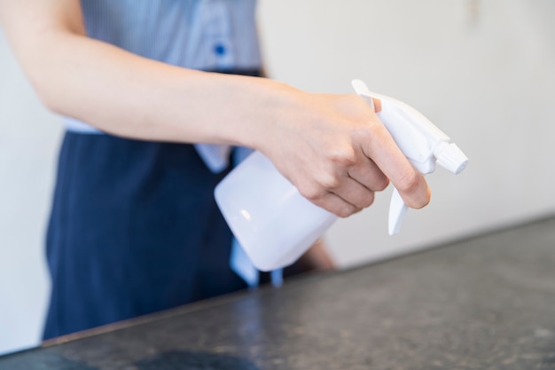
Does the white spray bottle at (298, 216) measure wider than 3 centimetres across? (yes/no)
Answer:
yes
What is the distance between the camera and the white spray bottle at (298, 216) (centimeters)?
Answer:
76 centimetres
